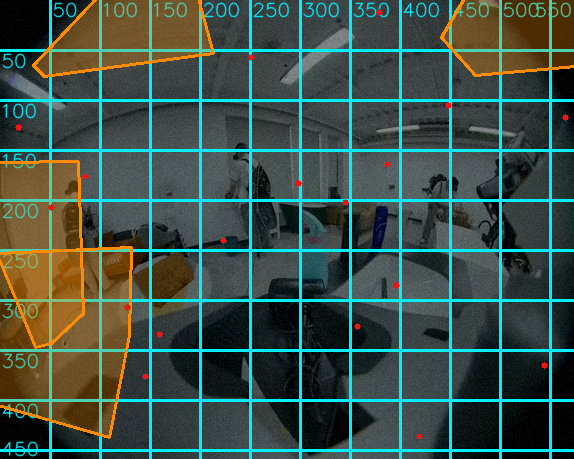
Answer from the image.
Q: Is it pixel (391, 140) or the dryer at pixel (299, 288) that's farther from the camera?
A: pixel (391, 140)
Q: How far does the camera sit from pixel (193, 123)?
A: about 1.8 m
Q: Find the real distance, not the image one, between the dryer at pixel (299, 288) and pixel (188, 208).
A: about 2.6 m
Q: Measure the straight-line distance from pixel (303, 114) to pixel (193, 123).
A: about 2.4 m
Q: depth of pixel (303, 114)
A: about 2.6 m
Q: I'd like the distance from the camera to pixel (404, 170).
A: about 3.5 m
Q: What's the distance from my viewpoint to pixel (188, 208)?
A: about 2.2 m
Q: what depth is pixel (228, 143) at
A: about 2.3 m
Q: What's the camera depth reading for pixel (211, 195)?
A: about 2.3 m
